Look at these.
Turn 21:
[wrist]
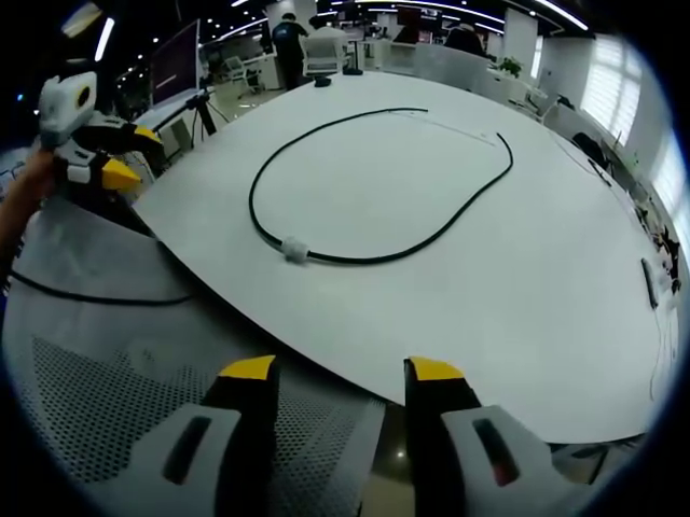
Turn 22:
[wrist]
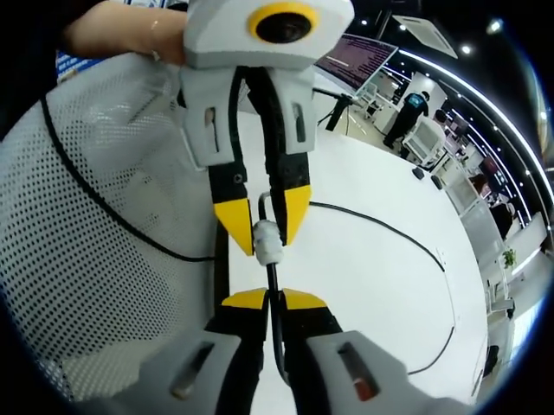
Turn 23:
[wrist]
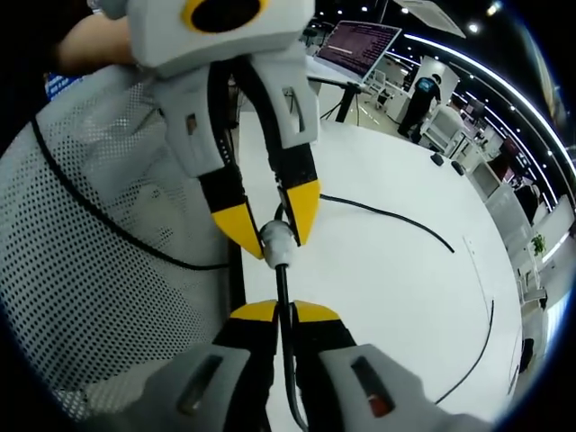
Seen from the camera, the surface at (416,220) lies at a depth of 13.5in.
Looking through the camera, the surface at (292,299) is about 8.3in away.
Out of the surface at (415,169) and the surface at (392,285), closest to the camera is the surface at (392,285).
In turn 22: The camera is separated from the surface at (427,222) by 17.5in.
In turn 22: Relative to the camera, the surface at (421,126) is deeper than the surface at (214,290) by 57.9in.
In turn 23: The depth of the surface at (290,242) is 4.6in.
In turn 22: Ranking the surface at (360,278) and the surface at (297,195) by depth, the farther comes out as the surface at (360,278).
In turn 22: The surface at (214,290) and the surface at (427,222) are 24.3in apart.
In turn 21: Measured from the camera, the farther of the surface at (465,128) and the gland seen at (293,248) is the surface at (465,128).
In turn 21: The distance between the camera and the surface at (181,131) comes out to 54.3in.
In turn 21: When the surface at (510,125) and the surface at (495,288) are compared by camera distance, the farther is the surface at (510,125).
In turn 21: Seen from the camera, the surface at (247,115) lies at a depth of 22.2in.
